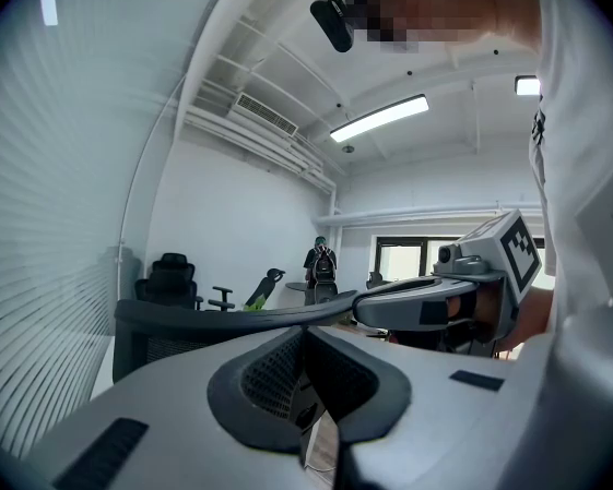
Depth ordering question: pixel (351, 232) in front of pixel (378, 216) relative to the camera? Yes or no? No.
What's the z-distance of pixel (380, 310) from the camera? 0.12 m.
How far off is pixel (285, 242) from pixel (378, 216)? 1.63 m.
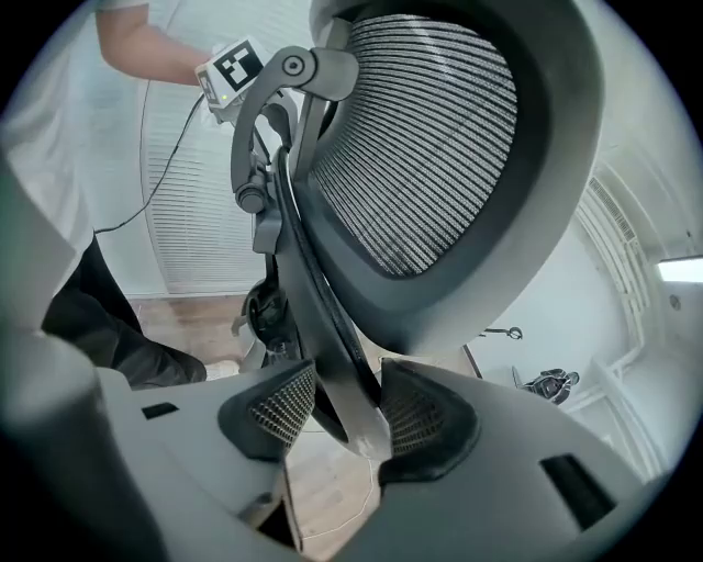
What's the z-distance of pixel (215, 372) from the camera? 0.65 m.
